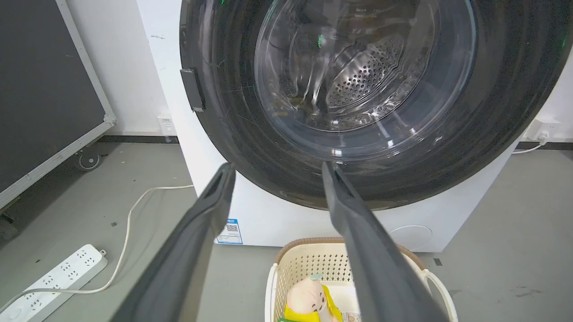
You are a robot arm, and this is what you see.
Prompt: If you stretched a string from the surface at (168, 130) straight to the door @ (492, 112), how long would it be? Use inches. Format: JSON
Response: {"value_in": 44}

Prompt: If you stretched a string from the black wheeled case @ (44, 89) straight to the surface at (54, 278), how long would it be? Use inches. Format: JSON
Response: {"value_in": 24}

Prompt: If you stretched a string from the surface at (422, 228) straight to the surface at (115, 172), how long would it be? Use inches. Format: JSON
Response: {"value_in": 45}

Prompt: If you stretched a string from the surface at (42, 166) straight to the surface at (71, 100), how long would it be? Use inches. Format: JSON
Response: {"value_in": 10}

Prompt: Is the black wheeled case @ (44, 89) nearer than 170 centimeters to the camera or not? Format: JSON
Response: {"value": true}

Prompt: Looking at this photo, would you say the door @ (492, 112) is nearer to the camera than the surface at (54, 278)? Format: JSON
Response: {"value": true}

